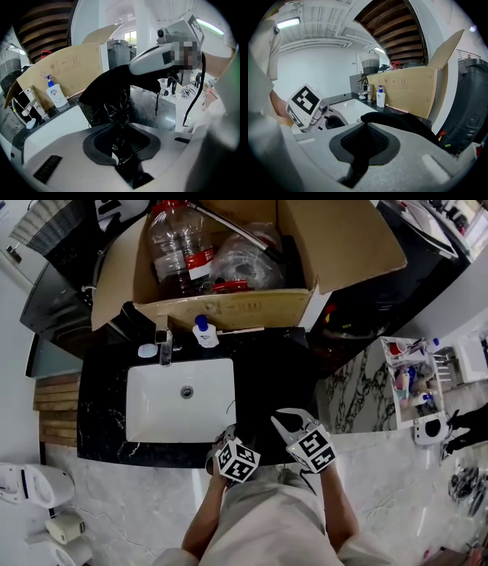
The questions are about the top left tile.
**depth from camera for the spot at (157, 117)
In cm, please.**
16.8 cm or so.

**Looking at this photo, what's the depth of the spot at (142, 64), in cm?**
8.0 cm, roughly.

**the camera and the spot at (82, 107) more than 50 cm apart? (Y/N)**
N

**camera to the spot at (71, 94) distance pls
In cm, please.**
28.9 cm from the camera.

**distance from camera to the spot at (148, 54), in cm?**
It's about 7.2 cm away.

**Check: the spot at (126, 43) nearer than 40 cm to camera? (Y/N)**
N

